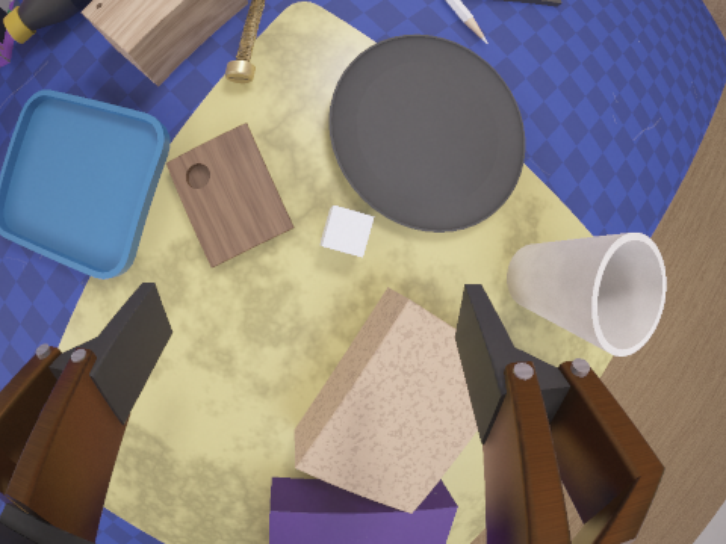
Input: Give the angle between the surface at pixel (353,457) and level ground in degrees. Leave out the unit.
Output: 0
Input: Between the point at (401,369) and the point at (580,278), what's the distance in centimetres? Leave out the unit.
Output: 10.8
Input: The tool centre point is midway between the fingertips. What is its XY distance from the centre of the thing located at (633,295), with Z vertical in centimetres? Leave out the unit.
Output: 17.2
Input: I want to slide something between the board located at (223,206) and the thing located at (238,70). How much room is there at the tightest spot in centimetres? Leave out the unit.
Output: 3.0
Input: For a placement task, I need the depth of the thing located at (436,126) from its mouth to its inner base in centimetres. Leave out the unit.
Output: 0.8
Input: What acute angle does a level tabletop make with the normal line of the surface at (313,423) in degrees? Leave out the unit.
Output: 0
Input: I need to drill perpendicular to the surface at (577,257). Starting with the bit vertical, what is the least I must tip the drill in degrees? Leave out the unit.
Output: 84
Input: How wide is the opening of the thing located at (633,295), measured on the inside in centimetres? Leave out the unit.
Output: 6.0
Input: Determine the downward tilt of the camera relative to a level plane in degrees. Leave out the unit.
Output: 79
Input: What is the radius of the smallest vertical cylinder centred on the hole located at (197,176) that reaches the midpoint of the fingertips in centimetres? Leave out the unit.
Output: 8.7
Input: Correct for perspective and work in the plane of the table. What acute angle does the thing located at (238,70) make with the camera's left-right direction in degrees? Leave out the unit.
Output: 83
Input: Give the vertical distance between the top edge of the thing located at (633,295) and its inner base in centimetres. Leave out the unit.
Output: 9.7
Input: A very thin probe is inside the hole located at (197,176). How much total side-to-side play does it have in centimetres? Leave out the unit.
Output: 1.6
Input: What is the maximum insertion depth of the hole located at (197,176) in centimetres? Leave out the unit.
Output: 0.7
